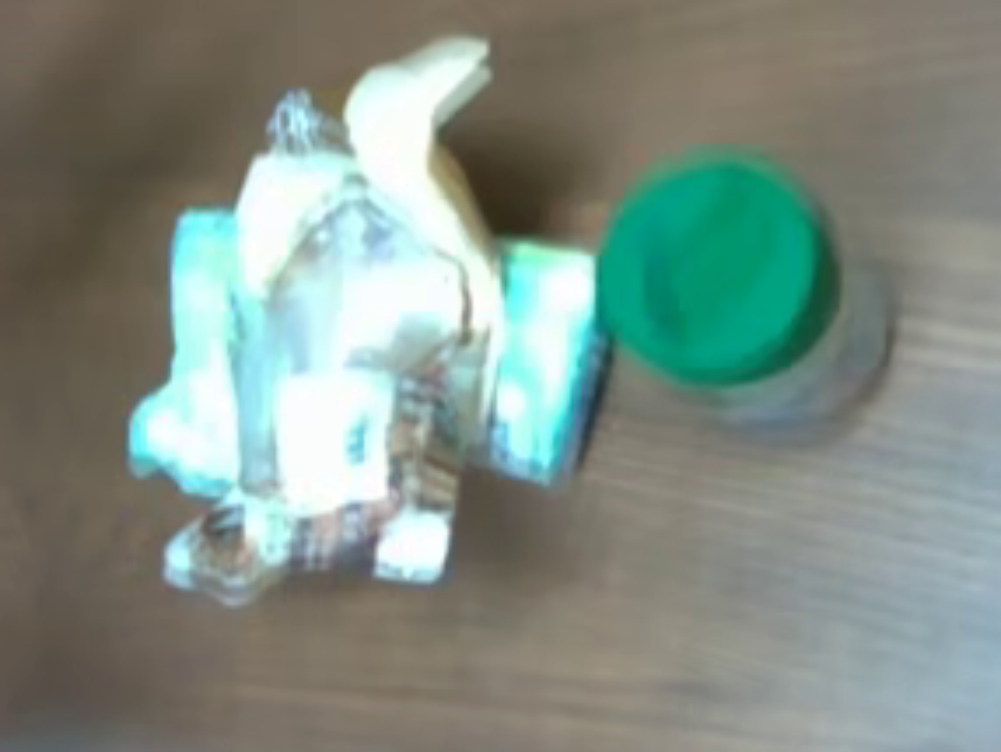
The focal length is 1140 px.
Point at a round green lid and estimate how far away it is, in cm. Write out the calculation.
Position in the image: (719, 271)
Edge pixels: (600, 269), (834, 269)
Span in pixels = 834 - 600 = 234 px
Real span ≈ 6.7 cm
Depth = focal length × real span / span in pixels = 1140 × 6.7 / 234 = 32.6 cm
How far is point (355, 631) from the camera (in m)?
0.440
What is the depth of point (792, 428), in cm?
37.7
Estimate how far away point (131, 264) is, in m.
0.565
